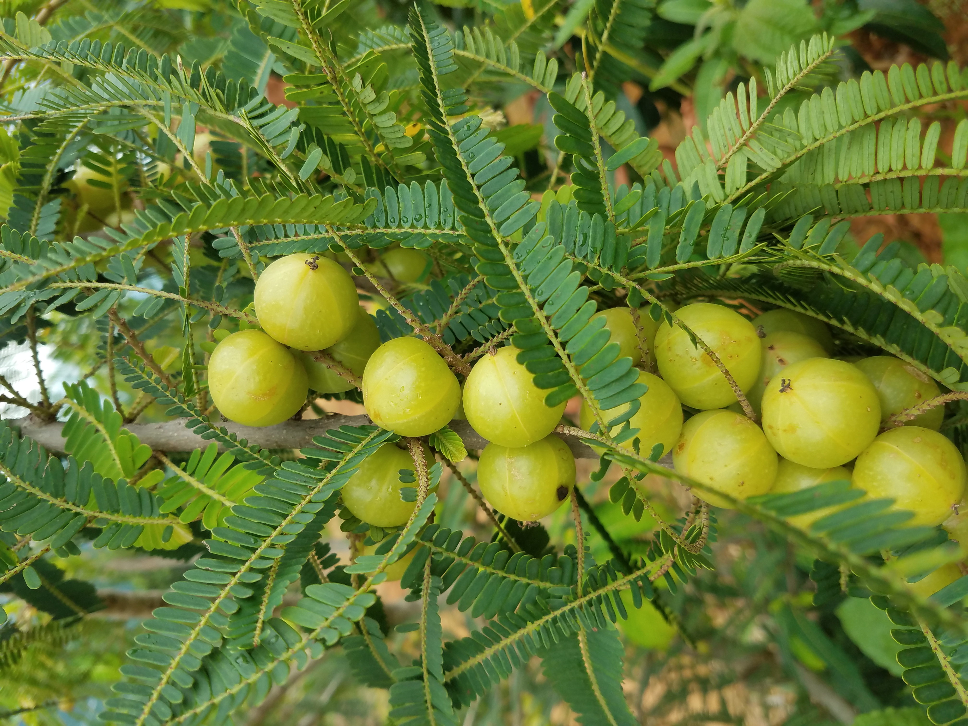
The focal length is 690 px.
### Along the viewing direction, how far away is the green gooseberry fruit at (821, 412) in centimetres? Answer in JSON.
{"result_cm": 17}

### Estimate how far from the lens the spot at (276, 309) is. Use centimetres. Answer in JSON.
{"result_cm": 20}

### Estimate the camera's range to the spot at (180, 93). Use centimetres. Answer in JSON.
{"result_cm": 20}

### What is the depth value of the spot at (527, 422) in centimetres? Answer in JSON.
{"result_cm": 18}

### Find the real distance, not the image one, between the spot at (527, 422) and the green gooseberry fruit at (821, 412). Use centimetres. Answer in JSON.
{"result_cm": 7}

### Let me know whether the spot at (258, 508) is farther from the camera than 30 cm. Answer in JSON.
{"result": false}

